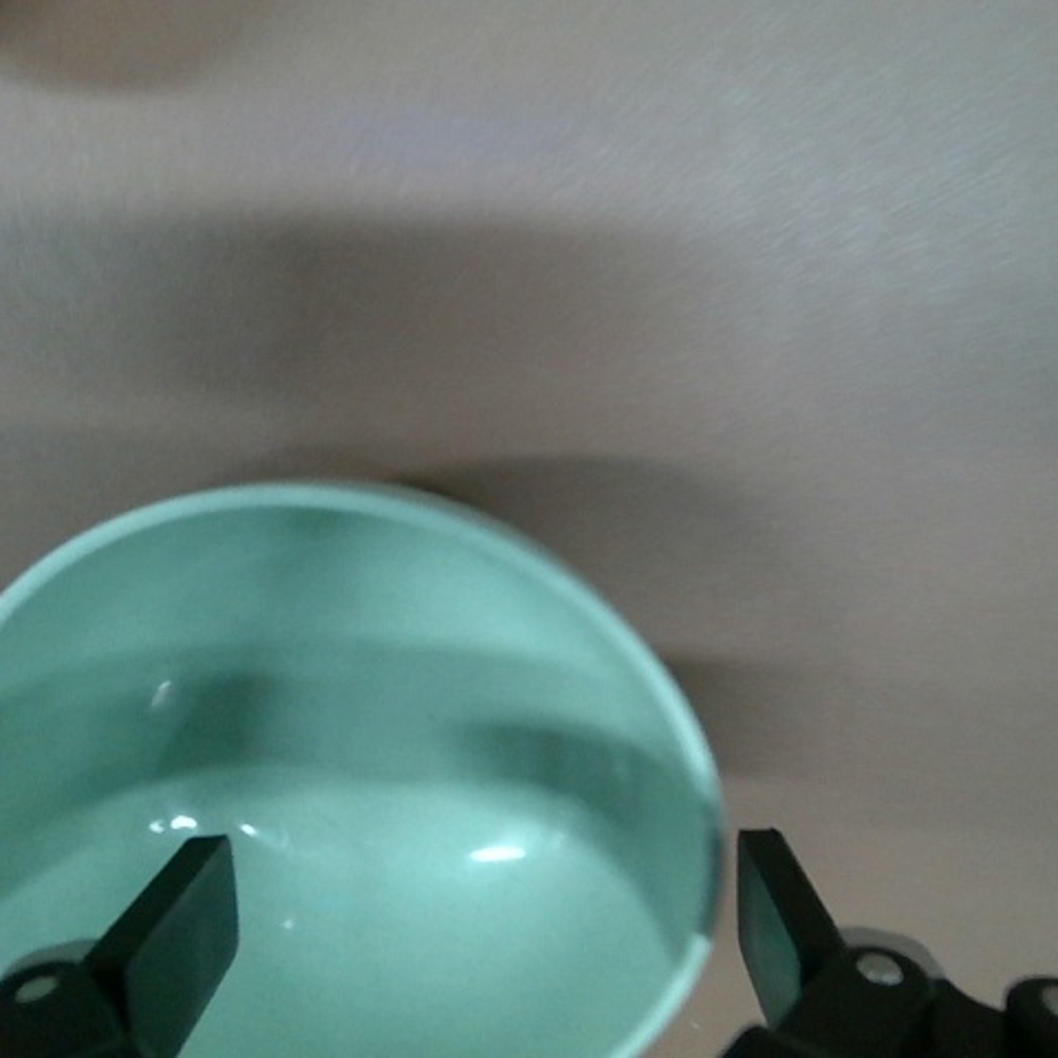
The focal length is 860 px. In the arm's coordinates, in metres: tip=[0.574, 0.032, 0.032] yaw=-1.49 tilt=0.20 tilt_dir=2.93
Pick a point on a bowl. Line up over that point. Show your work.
Bowl: pixel (309, 730)
Going straight down, the gripper lands at: (502, 767)
Gap right in the picture ≈ -0.043 m
Gap up in the picture ≈ 0.007 m
Picture right, in the arm's axes = (cos(yaw), sin(yaw)) = (cos(-1.49), sin(-1.49)) = (0.081, -0.997)
Picture up, in the arm's axes = (-sin(yaw), cos(yaw)) = (0.997, 0.081)
Move = gap right * picture right + gap up * picture up = -0.043 * (0.081, -0.997) + 0.007 * (0.997, 0.081) = (0.003, 0.043) m
Goal = tip + move = (0.574, 0.032) + (0.003, 0.043) = (0.577, 0.075) m
Distance to move = sqrt(0.003^2 + 0.043^2) = 0.043 m
Lined up before the move (within 0.02 m)? 0.043 >= 0.02, so no
